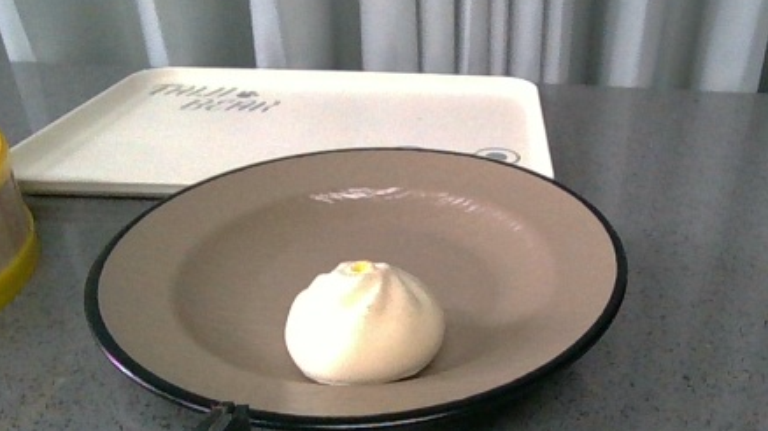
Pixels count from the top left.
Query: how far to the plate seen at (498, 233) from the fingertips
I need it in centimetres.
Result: 25.9 centimeters.
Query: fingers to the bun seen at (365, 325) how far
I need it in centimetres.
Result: 14.3 centimeters.
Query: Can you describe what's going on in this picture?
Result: A pale, pleated bun sits in a shallow brownish dish with a black rim on a speckled grey surface. Behind it is a cream tray with lettering on it, and light grey curtain-like folds hang in the background. Part of a yellow-trimmed object shows at the left edge.
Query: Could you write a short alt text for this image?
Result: A single pleated bun in a round, dark-rimmed dish on a grey countertop.
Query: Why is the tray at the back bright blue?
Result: It isn't blue; it's cream.
